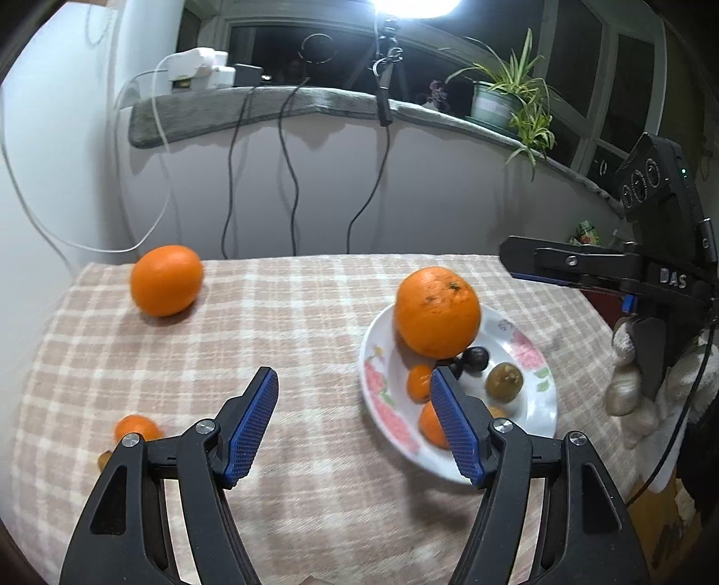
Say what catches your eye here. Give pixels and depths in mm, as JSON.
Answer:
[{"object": "small mandarin", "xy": [137, 428], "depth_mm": 119}]

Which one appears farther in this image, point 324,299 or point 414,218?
point 414,218

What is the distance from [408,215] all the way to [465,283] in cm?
36.1

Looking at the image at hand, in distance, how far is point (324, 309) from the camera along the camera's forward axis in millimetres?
267

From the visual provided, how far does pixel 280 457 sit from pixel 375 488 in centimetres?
6.6

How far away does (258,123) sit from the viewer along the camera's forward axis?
34.3cm

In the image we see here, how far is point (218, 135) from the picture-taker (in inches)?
13.19

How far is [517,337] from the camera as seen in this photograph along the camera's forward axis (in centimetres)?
23.8

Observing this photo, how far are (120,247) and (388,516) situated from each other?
549mm

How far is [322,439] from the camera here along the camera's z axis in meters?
0.173

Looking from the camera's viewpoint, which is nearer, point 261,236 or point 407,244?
point 261,236

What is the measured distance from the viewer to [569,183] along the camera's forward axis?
552 millimetres

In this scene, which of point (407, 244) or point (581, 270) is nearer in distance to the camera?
point (581, 270)

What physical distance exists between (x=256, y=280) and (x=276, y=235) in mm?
238

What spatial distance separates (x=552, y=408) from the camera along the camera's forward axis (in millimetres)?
177

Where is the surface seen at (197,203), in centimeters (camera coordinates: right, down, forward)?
(-27.1, -16.5, 40.1)

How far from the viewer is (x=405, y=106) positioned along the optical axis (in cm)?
37.0

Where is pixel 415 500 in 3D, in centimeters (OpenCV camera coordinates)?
(4.1, 13.3, 14.5)
